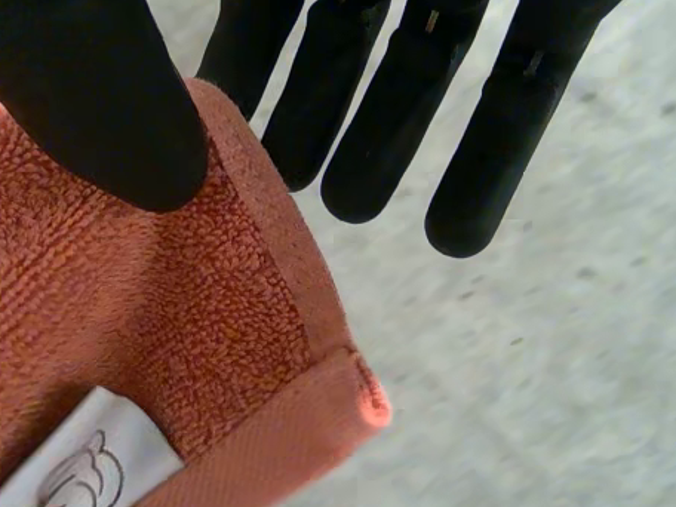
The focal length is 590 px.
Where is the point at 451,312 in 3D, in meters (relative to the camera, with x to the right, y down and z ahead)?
(0.088, 0.046, 0.474)

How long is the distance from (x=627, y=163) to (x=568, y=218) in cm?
6.7

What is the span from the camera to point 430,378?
46.7 centimetres

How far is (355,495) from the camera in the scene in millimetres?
454

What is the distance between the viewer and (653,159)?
0.493 metres

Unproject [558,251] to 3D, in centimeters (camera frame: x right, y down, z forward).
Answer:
(17.3, -0.2, 48.2)

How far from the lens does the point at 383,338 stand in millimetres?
472

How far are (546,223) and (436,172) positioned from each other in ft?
0.313

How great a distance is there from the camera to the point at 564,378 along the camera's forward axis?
18.36 inches

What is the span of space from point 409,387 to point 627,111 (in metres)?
0.288

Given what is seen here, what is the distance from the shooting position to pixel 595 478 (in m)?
0.455

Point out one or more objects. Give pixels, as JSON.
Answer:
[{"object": "white label", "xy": [51, 501]}]

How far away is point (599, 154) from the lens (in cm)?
49.3

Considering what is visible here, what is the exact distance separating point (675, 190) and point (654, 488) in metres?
0.228

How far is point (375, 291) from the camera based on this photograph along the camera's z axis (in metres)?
0.477
